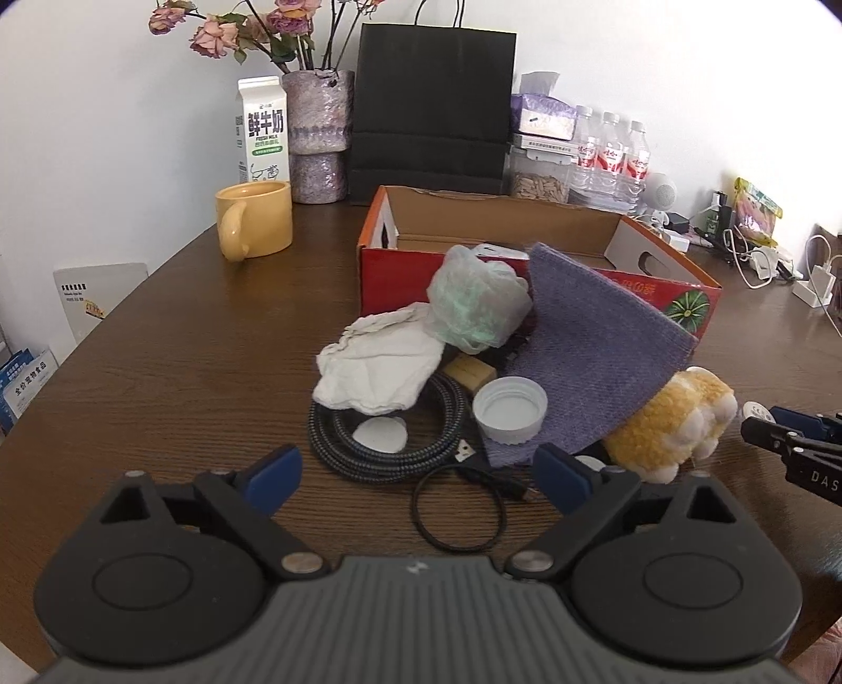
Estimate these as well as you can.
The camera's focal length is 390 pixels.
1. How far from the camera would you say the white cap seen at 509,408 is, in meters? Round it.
Around 0.21 meters.
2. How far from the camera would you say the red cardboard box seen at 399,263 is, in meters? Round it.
Around 0.27 meters.
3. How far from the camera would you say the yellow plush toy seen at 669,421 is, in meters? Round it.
Around 0.17 meters.
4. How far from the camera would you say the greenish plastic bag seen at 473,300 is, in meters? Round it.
Around 0.23 meters.
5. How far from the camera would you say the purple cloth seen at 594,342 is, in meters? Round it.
Around 0.20 meters.
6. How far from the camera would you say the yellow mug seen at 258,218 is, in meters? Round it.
Around 0.40 meters.
